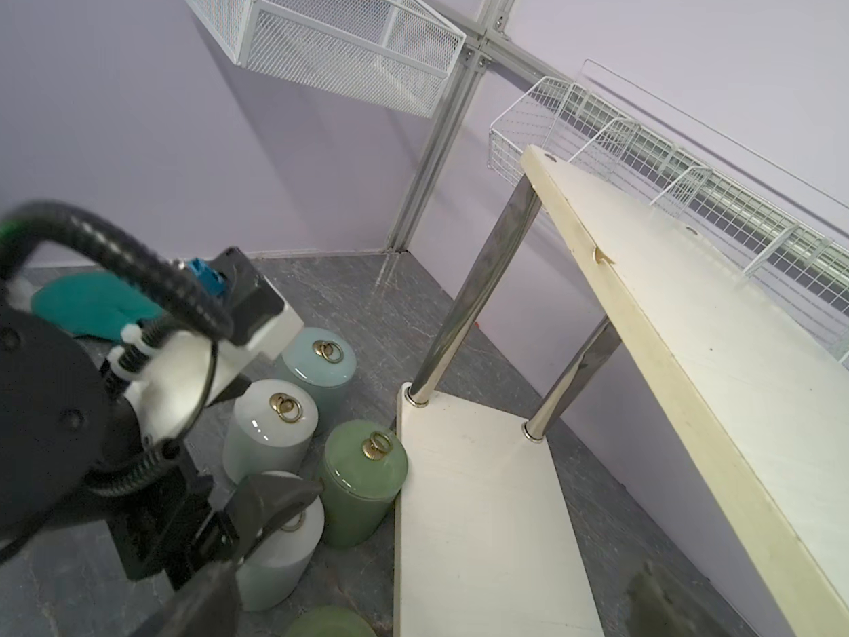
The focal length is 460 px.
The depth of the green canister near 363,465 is 40 cm.
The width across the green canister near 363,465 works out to 7 cm.
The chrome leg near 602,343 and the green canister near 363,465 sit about 29 cm from each other.
